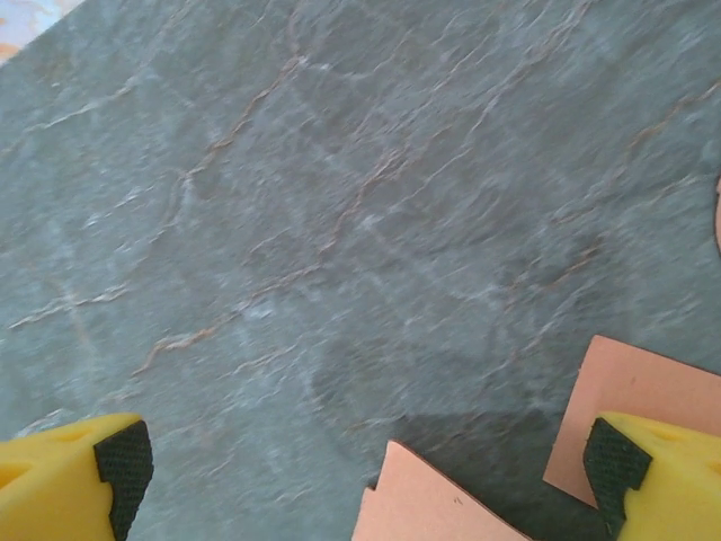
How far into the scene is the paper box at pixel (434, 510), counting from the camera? 4.2 inches
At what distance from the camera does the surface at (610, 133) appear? 3.8 inches
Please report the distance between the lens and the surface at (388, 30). 4.6 inches
